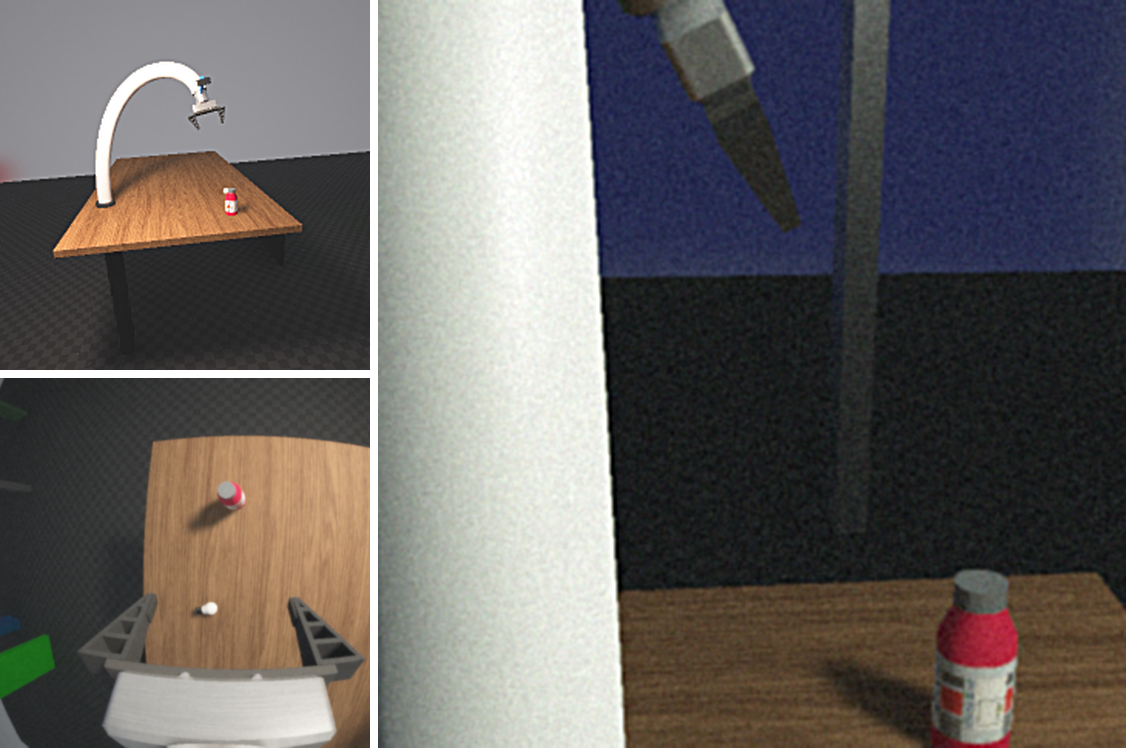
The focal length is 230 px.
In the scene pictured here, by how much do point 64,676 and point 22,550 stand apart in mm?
1379

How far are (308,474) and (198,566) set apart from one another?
0.32m

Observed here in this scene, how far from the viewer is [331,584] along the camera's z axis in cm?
42.3

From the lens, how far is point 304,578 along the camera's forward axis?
0.44 metres

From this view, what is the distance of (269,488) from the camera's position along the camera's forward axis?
0.45 meters

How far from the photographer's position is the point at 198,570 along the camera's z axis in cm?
52.3

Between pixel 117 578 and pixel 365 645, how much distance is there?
1.55 metres

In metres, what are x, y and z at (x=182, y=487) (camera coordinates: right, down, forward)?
(-0.009, -0.173, 0.520)

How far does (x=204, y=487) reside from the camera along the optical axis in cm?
50.3

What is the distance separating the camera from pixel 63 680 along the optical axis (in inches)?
82.68

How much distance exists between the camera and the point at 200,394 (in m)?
1.33

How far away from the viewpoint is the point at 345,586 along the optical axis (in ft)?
1.35

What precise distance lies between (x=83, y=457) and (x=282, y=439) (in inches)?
70.14

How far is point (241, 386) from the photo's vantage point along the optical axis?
4.034 feet

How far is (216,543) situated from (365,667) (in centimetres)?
47.5

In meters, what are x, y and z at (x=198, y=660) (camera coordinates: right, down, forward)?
(0.029, 0.241, 0.546)

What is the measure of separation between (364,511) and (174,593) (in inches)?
18.62

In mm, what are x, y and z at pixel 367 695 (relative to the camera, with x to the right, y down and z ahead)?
(451, 349, 398)
